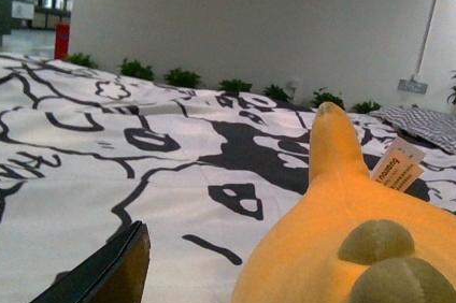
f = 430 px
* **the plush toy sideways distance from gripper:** 1.0cm to the right.
